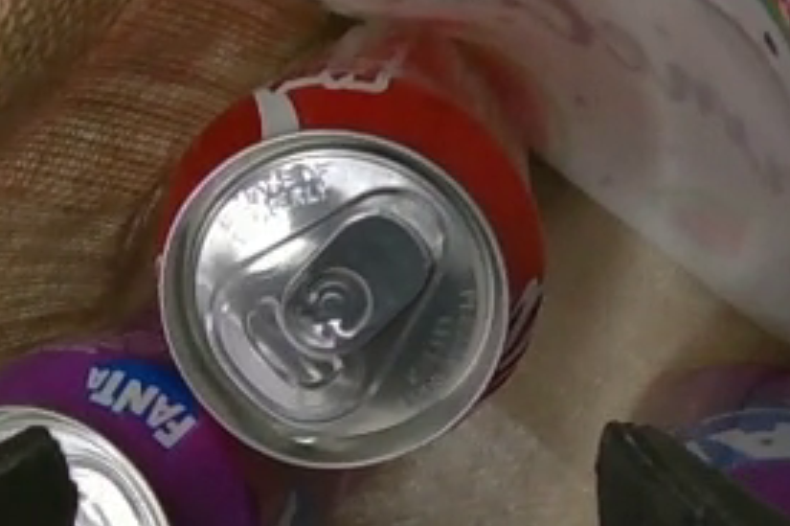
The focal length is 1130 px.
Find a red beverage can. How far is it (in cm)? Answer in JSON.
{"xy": [354, 231], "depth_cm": 16.8}
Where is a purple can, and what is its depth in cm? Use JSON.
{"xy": [188, 518], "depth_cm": 19.0}
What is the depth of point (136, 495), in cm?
18.8
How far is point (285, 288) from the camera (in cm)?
17.2
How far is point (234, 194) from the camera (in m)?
0.17
